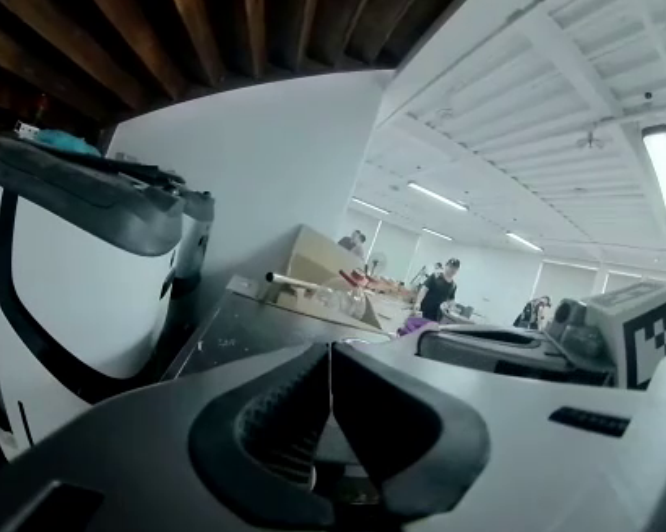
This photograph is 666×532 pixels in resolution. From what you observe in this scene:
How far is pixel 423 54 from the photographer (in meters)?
1.11

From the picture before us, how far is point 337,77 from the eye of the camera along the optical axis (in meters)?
1.44

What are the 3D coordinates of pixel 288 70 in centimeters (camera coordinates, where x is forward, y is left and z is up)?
(130.4, 29.8, 129.9)

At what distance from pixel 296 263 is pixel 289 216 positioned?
34.5cm

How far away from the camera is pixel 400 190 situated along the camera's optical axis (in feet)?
14.64

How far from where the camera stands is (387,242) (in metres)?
5.54

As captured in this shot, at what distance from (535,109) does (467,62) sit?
926 mm

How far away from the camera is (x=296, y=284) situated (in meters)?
1.05

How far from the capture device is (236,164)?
4.718ft

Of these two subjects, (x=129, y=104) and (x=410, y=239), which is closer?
(x=129, y=104)

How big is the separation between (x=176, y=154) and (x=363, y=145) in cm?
131.3

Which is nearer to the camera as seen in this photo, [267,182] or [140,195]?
[140,195]

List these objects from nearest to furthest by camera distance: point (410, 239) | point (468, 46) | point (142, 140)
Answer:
point (468, 46) < point (142, 140) < point (410, 239)

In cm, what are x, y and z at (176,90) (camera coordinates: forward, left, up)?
(111.1, 98.4, 106.3)

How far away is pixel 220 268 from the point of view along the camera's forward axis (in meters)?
1.58

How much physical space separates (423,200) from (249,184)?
12.633 feet

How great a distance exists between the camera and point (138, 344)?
449 mm

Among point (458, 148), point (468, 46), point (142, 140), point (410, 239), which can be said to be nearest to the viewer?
point (468, 46)

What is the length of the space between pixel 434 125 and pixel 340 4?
6.011 feet

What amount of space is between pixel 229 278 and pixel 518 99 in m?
2.60

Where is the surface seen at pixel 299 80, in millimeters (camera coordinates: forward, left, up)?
(1374, 226, 1268)

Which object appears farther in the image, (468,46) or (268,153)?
(268,153)

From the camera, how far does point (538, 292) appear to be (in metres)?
4.47
